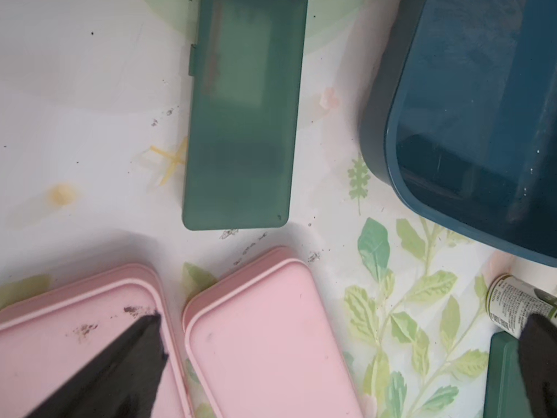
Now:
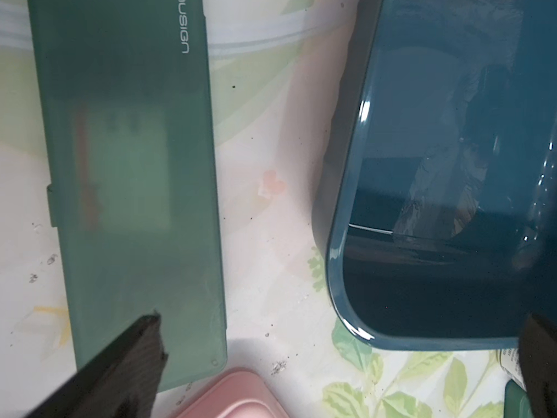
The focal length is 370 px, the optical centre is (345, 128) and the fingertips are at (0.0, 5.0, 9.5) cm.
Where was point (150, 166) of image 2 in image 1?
[255, 54]
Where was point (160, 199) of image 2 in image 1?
[257, 81]
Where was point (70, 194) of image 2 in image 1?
[202, 56]
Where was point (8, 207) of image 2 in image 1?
[149, 64]
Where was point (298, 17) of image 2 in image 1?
out of view
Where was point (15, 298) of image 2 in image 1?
[138, 135]
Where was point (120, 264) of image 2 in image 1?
[223, 122]
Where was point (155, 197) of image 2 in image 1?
[256, 77]
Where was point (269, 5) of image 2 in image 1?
out of view
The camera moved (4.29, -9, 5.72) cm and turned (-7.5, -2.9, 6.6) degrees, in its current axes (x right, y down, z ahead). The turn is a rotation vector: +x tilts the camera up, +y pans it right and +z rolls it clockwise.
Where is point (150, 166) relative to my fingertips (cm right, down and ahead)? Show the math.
Match in image 1: (255, 54)
Lens distortion: small
Corrected for the turn = (255, 54) rotated by (7.5, 2.9, -6.6) degrees = (261, 13)
Shift in y = 13 - 166 = -153 px
Pixels from centre = 13 - 128 = -115 px
Depth = (focal length * move down - pixels from centre * move ahead) / shift = (370 * (-9) - (-115) * 5.72) / (-153) = (-3330 - (-657.8)) / (-153) = -2672.2 / (-153) = 17.5 cm
Right of the camera = (x - centre x) * depth / focal length = (150 - 345) * 17.5 / 370 = -9.2 cm
Down from the camera = (y - centre y) * depth / focal length = (166 - 128) * 17.5 / 370 = 1.8 cm
From the fingertips = (right, down, depth) - fingertips = (-9.2, 1.8, 17.5) - (0.0, 5.0, 9.5) = (-9.2, -3.2, 8.0) cm
Between the fingers? no
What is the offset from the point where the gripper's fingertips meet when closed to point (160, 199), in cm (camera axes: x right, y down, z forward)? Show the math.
Match in image 1: (257, 81)
Lens distortion: small
Corrected for the turn = (257, 81) rotated by (7.5, 2.9, -6.6) degrees = (267, 41)
Shift in y = 41 - 199 = -158 px
Pixels from centre = 41 - 128 = -87 px
Depth = (focal length * move down - pixels from centre * move ahead) / shift = (370 * (-9) - (-87) * 5.72) / (-158) = (-3330 - (-497.64)) / (-158) = -2832.36 / (-158) = 17.9 cm
Right of the camera ≈ -9.0 cm
Down from the camera ≈ 3.2 cm
From the fingertips = (right, down, depth) - fingertips = (-9.0, 3.2, 17.9) - (0.0, 5.0, 9.5) = (-9.0, -1.8, 8.4) cm
Between the fingers? no
